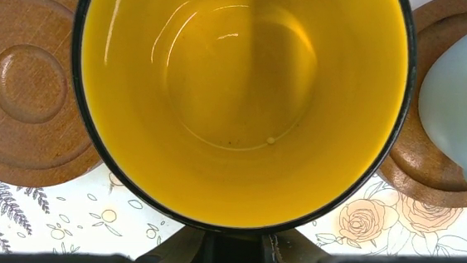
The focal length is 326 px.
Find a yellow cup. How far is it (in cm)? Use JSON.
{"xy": [243, 80], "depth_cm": 14.7}
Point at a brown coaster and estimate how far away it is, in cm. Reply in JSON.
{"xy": [26, 78], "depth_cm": 17.1}
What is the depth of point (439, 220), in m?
0.186
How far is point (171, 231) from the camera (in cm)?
19.0
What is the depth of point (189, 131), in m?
0.148
